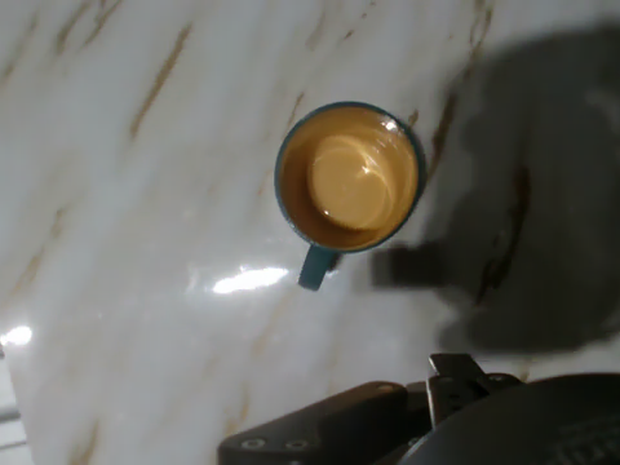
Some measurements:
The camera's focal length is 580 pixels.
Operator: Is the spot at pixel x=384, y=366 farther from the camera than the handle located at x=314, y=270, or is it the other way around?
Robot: the spot at pixel x=384, y=366
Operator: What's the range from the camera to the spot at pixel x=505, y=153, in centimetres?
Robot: 41.9 cm
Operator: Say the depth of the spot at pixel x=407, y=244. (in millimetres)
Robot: 421 mm
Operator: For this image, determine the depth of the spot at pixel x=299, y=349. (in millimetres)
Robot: 424 mm
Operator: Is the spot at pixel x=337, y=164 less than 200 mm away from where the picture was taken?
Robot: nope
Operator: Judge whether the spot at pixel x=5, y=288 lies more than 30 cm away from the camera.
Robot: yep
